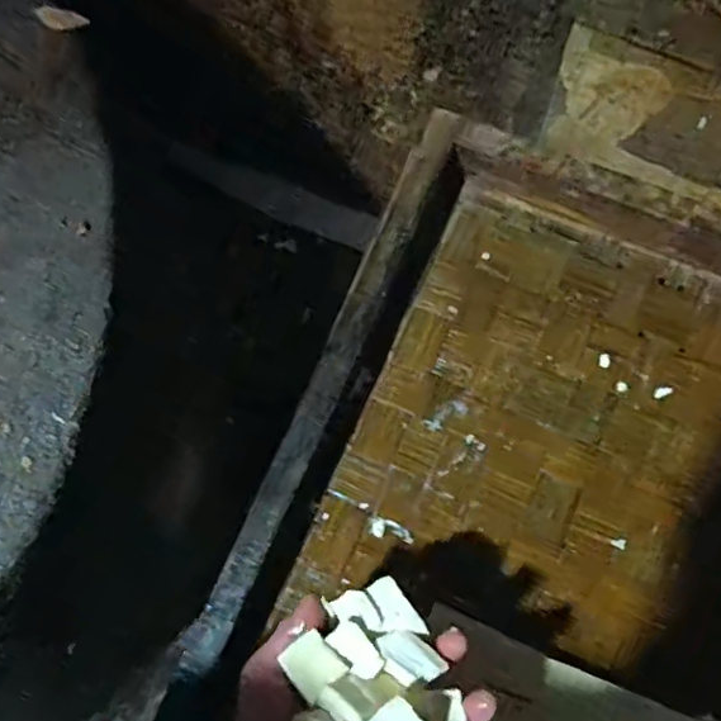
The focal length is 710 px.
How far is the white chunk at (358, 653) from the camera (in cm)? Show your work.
Opposite edges: (336, 626), (377, 675)
Actual size ≈ 3.7 cm
Size in the image = sqrt((377 - 336)^2 + (675 - 626)^2) = 64 px
Distance = focal length * actual size / size in the image = 710 * 3.7 / 64 = 41.0 cm
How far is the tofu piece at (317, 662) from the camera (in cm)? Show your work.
Opposite edges: (291, 642), (328, 686)
Actual size ≈ 3.3 cm
Size in the image = sqrt((328 - 291)^2 + (686 - 642)^2) = 57 px
Distance = focal length * actual size / size in the image = 710 * 3.3 / 57 = 41.1 cm
